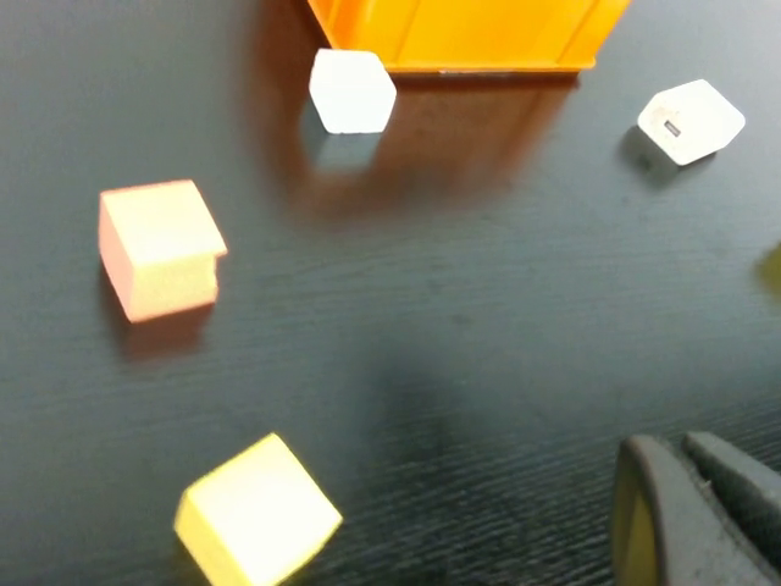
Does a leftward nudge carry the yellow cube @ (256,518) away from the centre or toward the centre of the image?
away from the centre
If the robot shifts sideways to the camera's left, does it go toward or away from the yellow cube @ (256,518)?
toward
